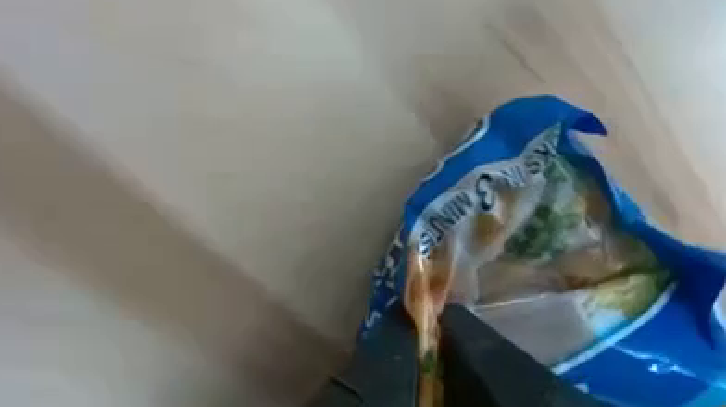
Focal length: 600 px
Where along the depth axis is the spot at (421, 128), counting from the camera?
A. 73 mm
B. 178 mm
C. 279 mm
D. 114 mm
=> D. 114 mm
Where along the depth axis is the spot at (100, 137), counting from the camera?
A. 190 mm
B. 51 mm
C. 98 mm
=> C. 98 mm
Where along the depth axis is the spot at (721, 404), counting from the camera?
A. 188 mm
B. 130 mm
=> B. 130 mm
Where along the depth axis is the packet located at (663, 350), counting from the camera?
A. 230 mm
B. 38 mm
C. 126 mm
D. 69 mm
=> C. 126 mm
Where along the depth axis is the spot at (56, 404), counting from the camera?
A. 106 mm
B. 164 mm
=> A. 106 mm
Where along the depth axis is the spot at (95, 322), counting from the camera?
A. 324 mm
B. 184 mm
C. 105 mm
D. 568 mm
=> C. 105 mm
